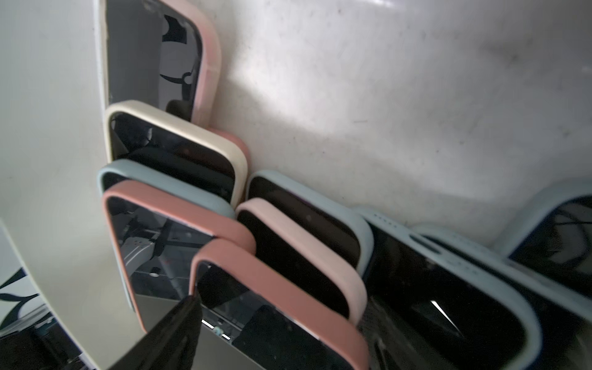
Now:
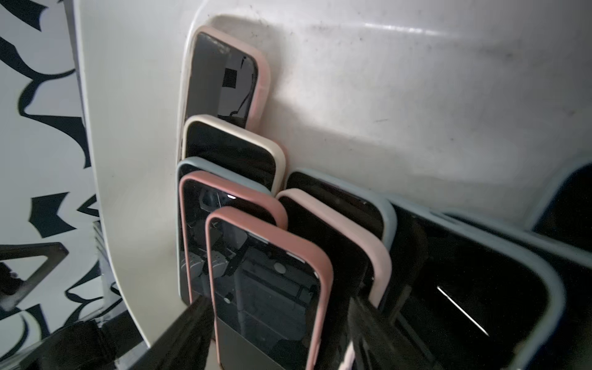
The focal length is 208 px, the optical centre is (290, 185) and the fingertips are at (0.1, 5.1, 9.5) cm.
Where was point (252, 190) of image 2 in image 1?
[204, 211]
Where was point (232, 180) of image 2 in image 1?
[177, 196]
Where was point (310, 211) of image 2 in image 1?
[278, 236]
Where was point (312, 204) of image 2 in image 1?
[280, 225]
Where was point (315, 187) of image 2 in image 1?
[283, 196]
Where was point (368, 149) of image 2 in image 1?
[344, 154]
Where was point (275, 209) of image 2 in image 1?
[240, 238]
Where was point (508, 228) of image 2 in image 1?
[488, 257]
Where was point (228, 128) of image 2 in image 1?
[166, 122]
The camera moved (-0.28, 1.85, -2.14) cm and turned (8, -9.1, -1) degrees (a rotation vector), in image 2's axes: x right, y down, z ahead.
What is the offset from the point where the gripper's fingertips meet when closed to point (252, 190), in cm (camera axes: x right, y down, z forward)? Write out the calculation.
Same point in image 1: (204, 211)
Lens distortion: small
Without the rotation = (204, 211) rotated by (-8, 9.1, 1) degrees = (238, 238)
Parallax in y = 238 - 190 = 48 px
Pixels from centre = 238 - 185 = 53 px
Depth = (focal length * move down - pixels from centre * move ahead) / parallax = (208 * 1.85 - 53 * (-2.14)) / 48 = (384.8 - (-113.42)) / 48 = 498.22 / 48 = 10.4 cm
Right of the camera = (x - centre x) * depth / focal length = (252 - 290) * 10.4 / 208 = -1.9 cm
Down from the camera = (y - centre y) * depth / focal length = (190 - 185) * 10.4 / 208 = 0.2 cm
Offset = (right, down, depth) - fingertips = (-1.9, 0.2, 10.4) - (0.1, 5.1, 9.5) = (-2.0, -4.9, 0.9) cm
If I closed now, would that point be between the fingertips? no
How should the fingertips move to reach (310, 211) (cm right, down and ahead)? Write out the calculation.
Same point in image 1: (278, 236)
Lens distortion: small
Without the rotation = (278, 236) rotated by (-8, 9.1, 1) degrees = (310, 268)
Parallax in y = 268 - 211 = 57 px
Pixels from centre = 268 - 185 = 83 px
Depth = (focal length * move down - pixels from centre * move ahead) / parallax = (208 * 1.85 - 83 * (-2.14)) / 57 = (384.8 - (-177.62)) / 57 = 562.42 / 57 = 9.9 cm
Right of the camera = (x - centre x) * depth / focal length = (310 - 290) * 9.9 / 208 = 1.0 cm
Down from the camera = (y - centre y) * depth / focal length = (211 - 185) * 9.9 / 208 = 1.2 cm
Offset = (right, down, depth) - fingertips = (1.0, 1.2, 9.9) - (0.1, 5.1, 9.5) = (0.9, -3.9, 0.4) cm
If I closed now, would that point be between the fingertips? no
